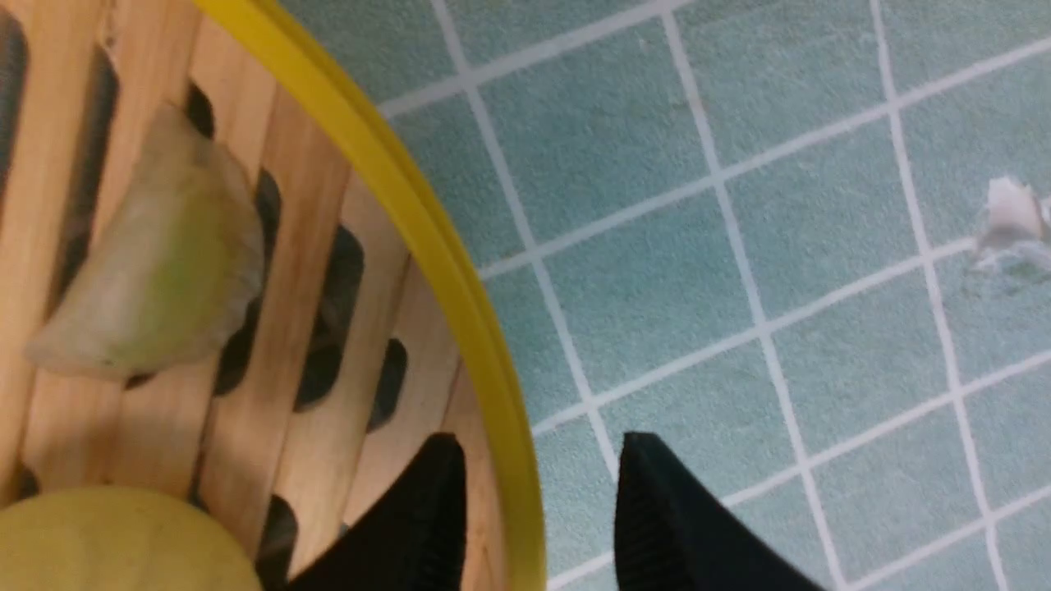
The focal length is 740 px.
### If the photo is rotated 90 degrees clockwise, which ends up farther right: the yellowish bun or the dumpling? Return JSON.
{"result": "the dumpling"}

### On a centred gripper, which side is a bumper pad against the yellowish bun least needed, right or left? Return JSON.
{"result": "right"}

